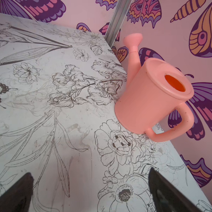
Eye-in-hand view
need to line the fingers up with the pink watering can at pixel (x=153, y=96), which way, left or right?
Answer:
For the pink watering can at pixel (x=153, y=96), it's right.
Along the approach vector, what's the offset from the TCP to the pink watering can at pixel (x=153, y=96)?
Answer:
The pink watering can at pixel (x=153, y=96): 130 millimeters.
